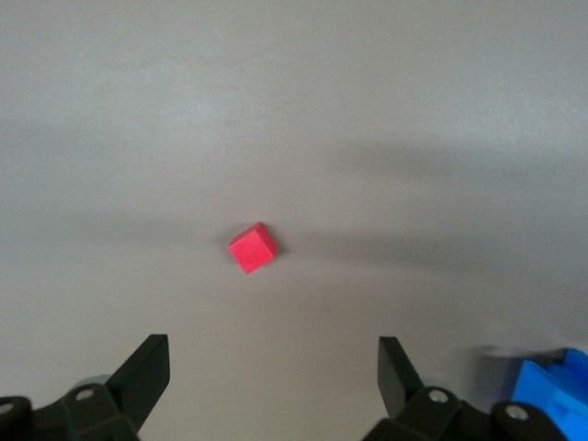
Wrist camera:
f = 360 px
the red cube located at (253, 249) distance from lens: 13.8 inches
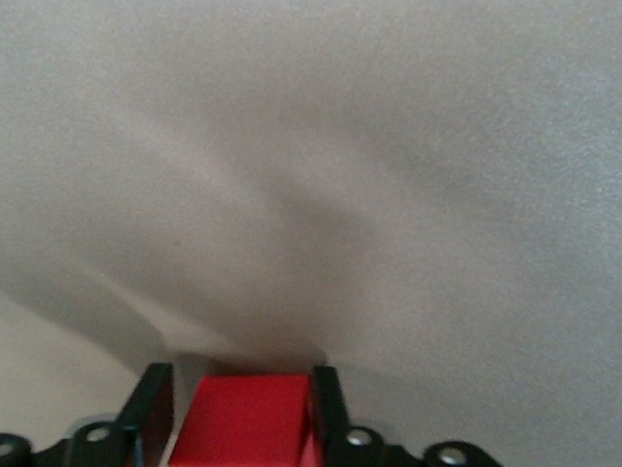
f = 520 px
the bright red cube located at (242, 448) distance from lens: 4.8 inches
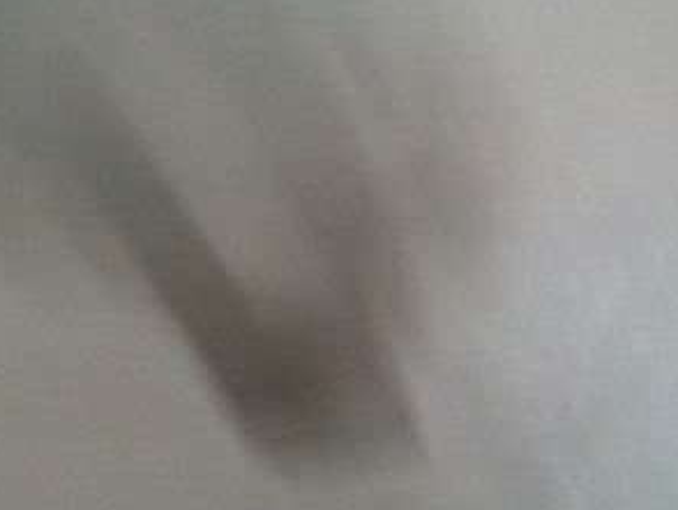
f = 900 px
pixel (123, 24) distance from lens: 7.3 inches
